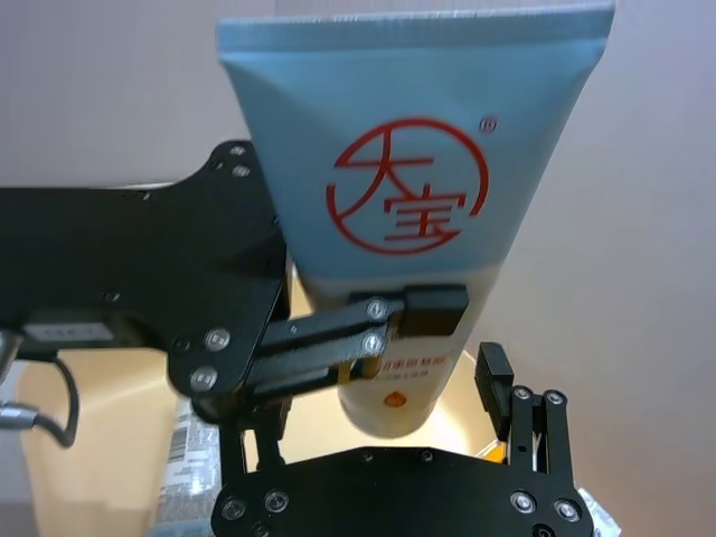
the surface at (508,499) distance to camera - 111 millimetres.
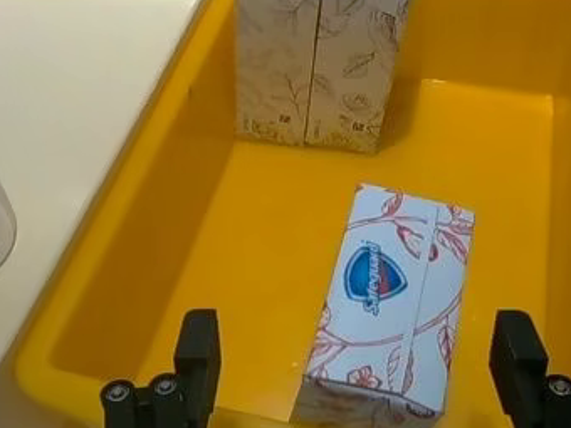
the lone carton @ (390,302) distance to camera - 168 millimetres.
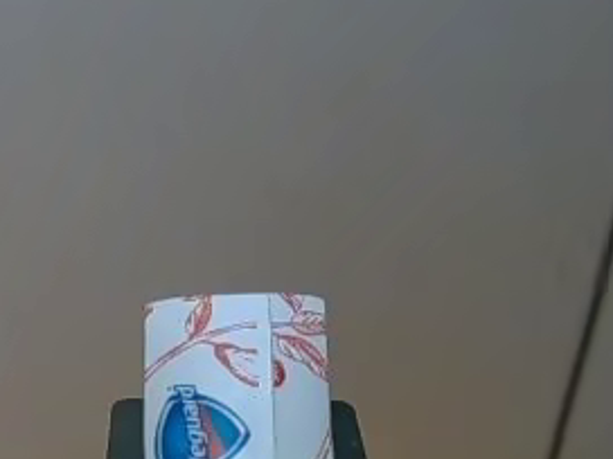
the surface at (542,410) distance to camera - 413 millimetres.
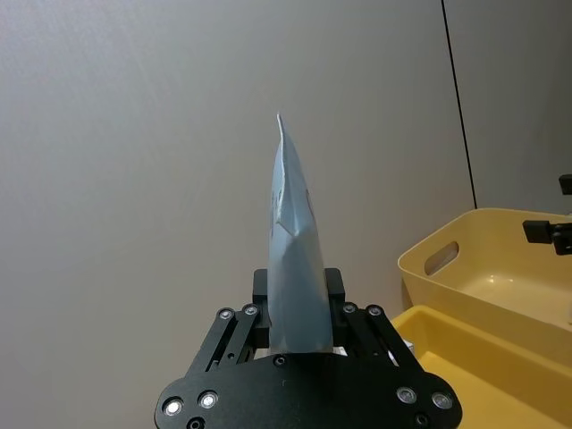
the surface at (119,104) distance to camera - 322 millimetres.
